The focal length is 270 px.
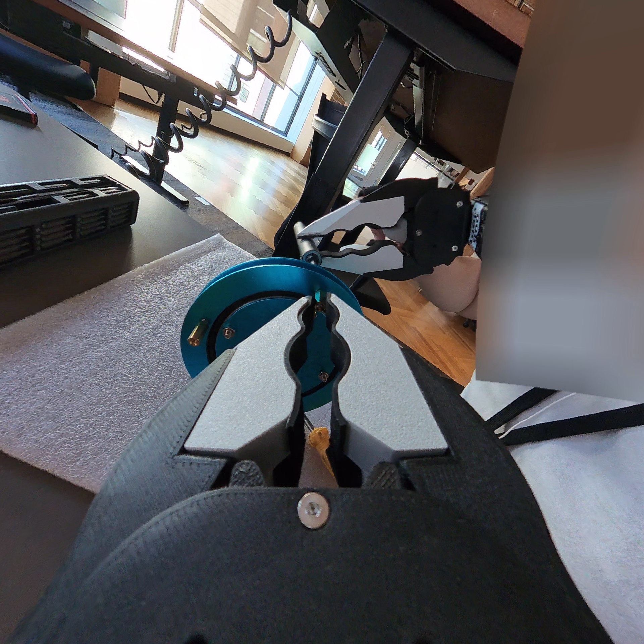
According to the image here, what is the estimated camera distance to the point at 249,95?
4.741 meters

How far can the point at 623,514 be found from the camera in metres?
0.185

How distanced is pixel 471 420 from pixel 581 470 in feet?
0.773

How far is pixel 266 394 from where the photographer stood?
78 mm

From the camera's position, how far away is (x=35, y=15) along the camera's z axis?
839 mm

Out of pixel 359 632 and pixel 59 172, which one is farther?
pixel 59 172

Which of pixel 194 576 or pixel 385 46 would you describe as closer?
pixel 194 576

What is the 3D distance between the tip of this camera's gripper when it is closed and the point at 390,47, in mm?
664

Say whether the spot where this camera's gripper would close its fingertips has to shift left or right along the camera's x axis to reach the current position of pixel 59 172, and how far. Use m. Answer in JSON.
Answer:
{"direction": "left", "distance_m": 0.297}

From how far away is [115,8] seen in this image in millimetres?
2314

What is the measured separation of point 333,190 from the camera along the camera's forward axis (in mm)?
672

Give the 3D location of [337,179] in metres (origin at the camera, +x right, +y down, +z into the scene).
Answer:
(0.037, -0.348, 0.659)

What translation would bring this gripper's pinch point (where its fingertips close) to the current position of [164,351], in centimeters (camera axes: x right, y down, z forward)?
(-11.9, 3.7, 5.2)

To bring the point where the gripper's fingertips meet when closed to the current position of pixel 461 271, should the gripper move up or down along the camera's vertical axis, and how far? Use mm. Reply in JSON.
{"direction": "up", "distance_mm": 58}

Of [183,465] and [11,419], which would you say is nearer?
[183,465]

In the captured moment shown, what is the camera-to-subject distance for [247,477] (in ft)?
0.192

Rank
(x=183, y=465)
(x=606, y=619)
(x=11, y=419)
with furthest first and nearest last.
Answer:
(x=606, y=619)
(x=11, y=419)
(x=183, y=465)

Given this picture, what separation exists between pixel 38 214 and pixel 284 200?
12.148ft

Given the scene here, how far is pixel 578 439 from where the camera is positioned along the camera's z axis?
225 millimetres

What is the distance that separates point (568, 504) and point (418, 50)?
75.4 cm

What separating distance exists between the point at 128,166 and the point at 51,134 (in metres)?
2.017

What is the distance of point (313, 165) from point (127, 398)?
4.149ft

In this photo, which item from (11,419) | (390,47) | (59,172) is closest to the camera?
(11,419)

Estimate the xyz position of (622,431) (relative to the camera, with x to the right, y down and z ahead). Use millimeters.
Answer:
(228, 83, 205)

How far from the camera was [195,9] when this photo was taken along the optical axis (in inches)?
126.98

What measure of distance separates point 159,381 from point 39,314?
88 mm

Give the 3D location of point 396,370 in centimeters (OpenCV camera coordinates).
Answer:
(2.4, 1.5, 8.6)
